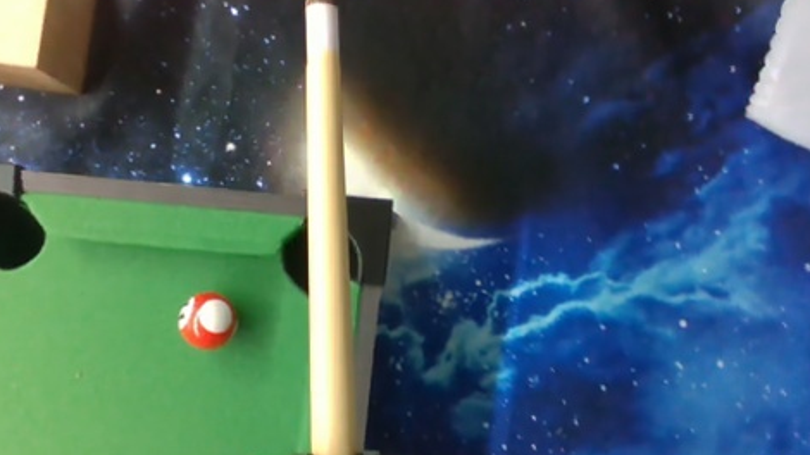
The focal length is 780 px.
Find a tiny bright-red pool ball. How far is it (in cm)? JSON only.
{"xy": [207, 314], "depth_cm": 33.0}
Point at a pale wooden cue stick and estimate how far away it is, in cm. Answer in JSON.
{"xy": [333, 404], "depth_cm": 16.6}
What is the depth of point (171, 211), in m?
0.336
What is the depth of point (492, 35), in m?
0.408
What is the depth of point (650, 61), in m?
0.407
